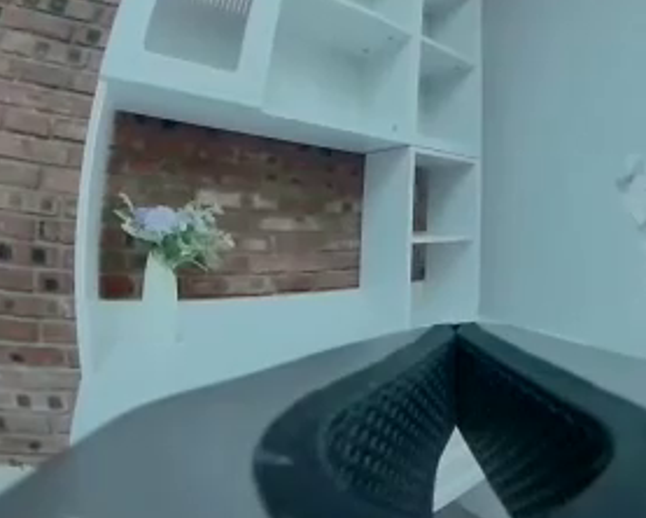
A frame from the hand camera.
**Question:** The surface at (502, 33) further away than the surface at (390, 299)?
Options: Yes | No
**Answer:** Yes

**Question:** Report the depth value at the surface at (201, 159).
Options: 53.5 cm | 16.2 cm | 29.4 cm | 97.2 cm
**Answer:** 97.2 cm

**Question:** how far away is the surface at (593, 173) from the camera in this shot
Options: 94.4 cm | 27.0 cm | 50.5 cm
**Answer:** 94.4 cm

